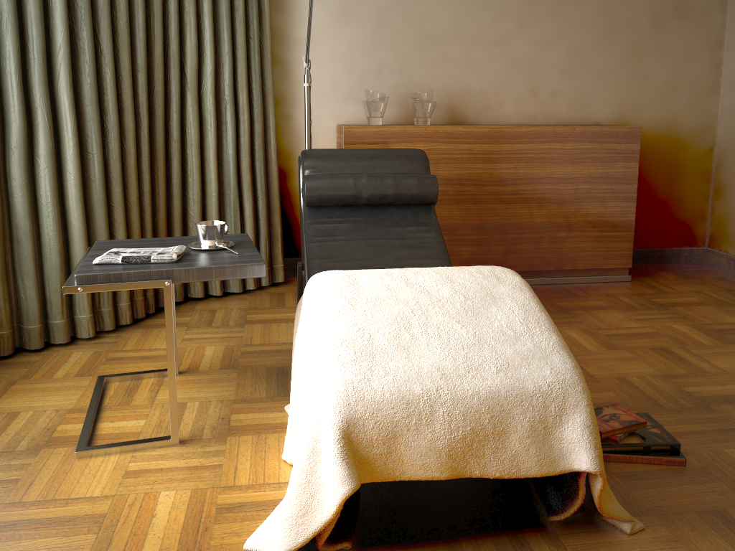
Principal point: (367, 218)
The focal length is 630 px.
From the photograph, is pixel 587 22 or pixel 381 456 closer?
pixel 381 456

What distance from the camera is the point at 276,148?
3.48 m

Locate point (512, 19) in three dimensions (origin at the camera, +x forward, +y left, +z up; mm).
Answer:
(3786, -868, 1187)

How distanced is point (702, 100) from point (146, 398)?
12.1ft

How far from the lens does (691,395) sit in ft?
7.14

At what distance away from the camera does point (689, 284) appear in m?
3.63

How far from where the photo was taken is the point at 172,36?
2.97 meters

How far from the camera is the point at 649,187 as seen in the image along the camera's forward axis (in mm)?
4082

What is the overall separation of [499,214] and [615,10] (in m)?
1.52

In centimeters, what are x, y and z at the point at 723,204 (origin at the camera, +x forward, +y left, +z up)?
(404, -227, 9)

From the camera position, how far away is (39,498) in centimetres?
158

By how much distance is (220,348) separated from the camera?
261cm

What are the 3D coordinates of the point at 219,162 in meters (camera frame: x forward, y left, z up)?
(3.28, 0.76, 0.29)

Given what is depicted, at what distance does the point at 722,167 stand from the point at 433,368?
3438 mm

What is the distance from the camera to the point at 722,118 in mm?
4032

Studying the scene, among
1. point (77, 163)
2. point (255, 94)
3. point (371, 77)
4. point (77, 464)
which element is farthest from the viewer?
point (371, 77)

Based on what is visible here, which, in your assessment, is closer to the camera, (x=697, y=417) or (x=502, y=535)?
(x=502, y=535)

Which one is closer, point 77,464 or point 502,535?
point 502,535

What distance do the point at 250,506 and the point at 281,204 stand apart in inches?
93.3

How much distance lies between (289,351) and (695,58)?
3171 mm

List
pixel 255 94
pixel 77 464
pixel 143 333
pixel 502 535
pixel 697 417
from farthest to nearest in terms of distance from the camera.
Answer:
pixel 255 94 > pixel 143 333 > pixel 697 417 > pixel 77 464 > pixel 502 535

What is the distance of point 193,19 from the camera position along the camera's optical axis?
3027mm

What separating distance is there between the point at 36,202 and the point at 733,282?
3652mm
